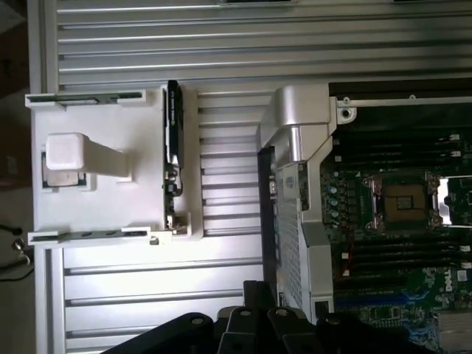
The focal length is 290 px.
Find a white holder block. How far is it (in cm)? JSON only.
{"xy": [71, 151], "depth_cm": 22.4}
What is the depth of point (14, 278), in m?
1.195
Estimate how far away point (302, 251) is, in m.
0.219
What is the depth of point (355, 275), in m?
0.358
